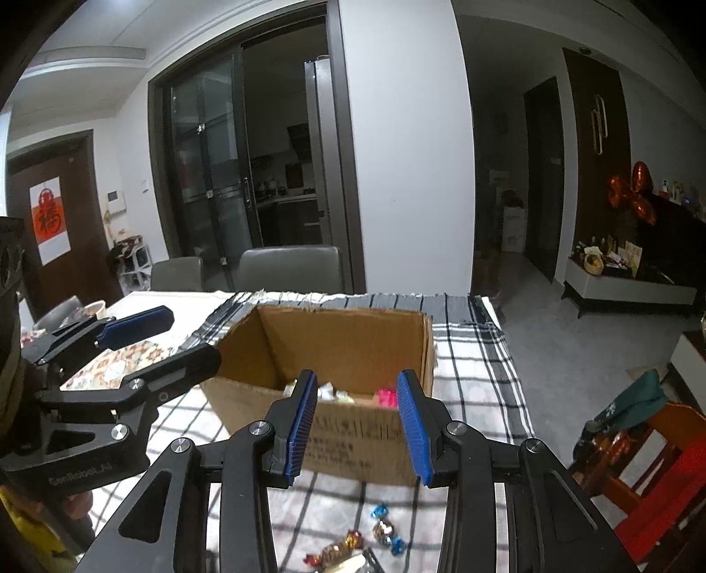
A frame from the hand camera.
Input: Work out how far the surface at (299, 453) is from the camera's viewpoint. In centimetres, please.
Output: About 7.5 cm
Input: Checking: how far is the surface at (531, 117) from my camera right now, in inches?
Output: About 81.0 in
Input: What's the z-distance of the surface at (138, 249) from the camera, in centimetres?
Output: About 168.6 cm
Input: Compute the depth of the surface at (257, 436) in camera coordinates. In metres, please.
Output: About 0.071 m
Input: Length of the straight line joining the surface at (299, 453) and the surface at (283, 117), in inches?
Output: About 155.5 in
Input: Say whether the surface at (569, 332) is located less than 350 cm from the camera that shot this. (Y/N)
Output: Y
